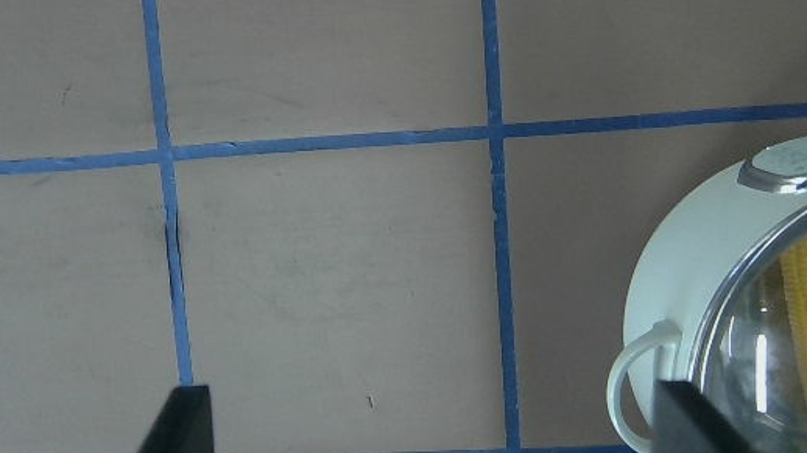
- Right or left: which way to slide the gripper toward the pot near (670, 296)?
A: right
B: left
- A
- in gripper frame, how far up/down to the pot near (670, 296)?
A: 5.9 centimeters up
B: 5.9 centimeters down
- B
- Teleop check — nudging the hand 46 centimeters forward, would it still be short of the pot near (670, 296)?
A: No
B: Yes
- A
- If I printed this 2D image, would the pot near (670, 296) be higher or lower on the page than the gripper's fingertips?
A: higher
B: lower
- A
